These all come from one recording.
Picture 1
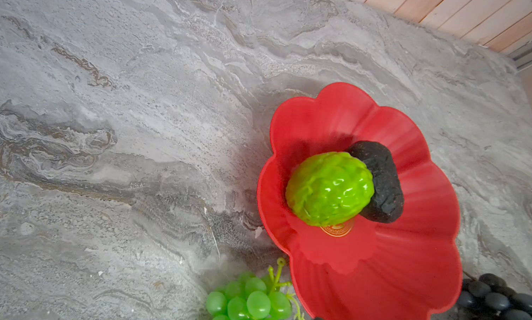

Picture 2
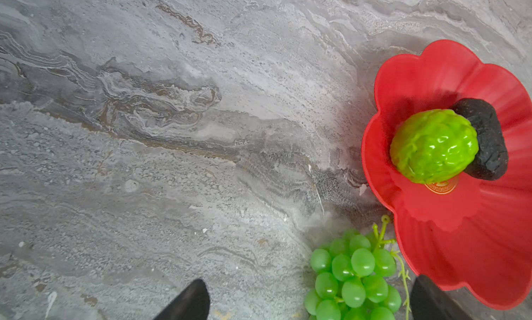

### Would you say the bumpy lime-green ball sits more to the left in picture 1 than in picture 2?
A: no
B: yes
B: yes

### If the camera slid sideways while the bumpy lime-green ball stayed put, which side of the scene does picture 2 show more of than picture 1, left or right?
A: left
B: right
A: left

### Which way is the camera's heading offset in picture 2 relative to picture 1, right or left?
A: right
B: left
B: left

